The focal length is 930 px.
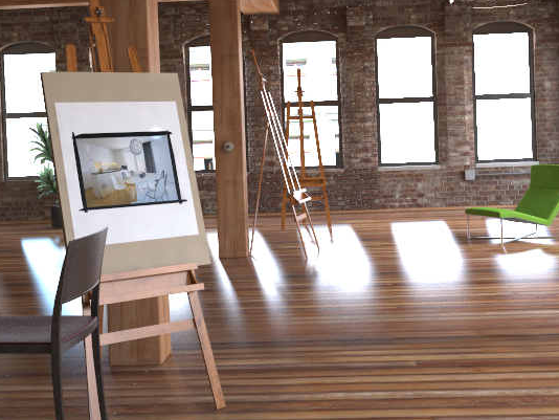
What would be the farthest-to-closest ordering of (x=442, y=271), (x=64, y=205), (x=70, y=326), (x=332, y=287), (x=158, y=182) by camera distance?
1. (x=442, y=271)
2. (x=332, y=287)
3. (x=158, y=182)
4. (x=64, y=205)
5. (x=70, y=326)

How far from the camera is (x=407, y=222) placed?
40.8ft

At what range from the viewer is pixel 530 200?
10397mm

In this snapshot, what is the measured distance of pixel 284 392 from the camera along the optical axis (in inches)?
179

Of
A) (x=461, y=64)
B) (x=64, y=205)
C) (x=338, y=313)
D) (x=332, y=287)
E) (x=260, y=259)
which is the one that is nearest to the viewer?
(x=64, y=205)

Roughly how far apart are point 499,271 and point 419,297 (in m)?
1.37

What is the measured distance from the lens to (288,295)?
7.20 metres

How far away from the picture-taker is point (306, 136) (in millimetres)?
14394

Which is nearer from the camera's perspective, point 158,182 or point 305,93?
point 158,182

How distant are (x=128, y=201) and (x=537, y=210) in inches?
271

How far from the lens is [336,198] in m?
14.3

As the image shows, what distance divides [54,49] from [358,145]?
4944mm

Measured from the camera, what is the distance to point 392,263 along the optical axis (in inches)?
343

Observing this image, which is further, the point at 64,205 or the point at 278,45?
the point at 278,45

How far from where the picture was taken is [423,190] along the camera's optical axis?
46.5 feet

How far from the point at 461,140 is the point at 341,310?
8093 mm

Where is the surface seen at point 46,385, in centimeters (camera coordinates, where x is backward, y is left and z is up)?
(-485, 119, -90)

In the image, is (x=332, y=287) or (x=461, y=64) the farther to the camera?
(x=461, y=64)

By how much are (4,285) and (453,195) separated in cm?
779

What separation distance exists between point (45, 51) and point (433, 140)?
625 centimetres

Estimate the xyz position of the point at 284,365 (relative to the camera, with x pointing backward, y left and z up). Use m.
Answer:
(-5.07, -0.03, -0.83)

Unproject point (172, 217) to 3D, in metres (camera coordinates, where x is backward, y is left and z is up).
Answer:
(-4.35, 0.50, -0.03)

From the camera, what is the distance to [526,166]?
14.0m
